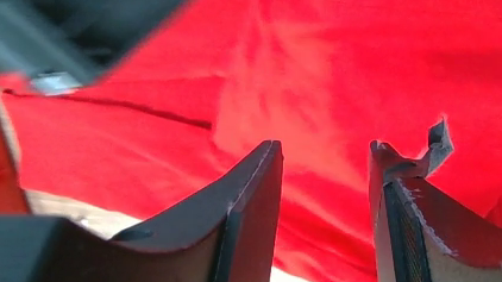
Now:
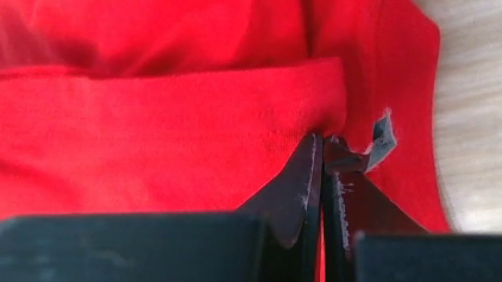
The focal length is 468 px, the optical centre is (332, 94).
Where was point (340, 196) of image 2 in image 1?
on the gripper
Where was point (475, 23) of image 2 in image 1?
out of view
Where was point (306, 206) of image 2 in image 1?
on the gripper
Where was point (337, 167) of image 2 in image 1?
on the gripper
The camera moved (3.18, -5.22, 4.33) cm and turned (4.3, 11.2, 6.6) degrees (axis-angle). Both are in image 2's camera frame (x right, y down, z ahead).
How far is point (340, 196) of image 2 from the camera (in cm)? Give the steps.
Match in image 1: it moves with the camera, so can't triangulate
Depth by eye ≈ 9.5 cm
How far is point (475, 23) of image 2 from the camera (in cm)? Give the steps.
Match in image 1: out of view, so can't triangulate
Depth by eye ≈ 13.9 cm
